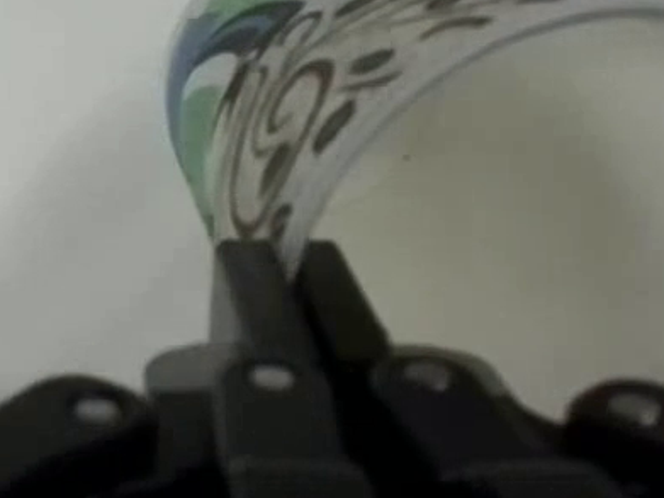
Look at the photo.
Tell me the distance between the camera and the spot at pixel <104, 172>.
Approx. 438 millimetres.
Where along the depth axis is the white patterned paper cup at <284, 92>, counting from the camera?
Approx. 197 millimetres.
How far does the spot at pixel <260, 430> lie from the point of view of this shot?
Approx. 118 millimetres.
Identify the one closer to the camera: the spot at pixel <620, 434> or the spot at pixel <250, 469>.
The spot at pixel <250, 469>.
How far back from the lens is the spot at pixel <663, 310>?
Approx. 221 millimetres.
